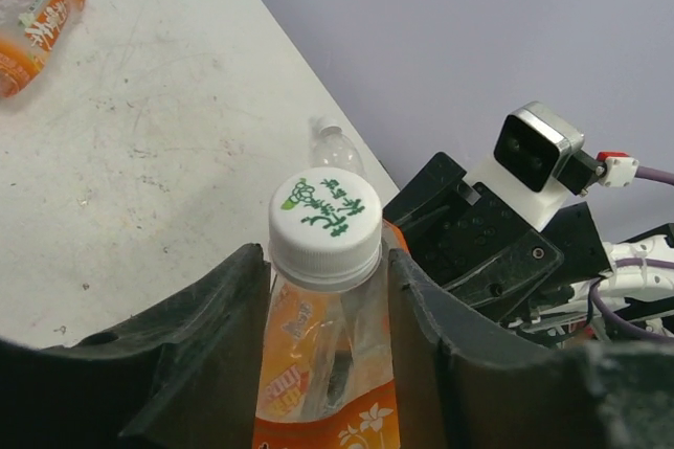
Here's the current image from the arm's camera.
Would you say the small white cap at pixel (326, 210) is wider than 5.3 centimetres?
no
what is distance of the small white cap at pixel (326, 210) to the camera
0.130 metres
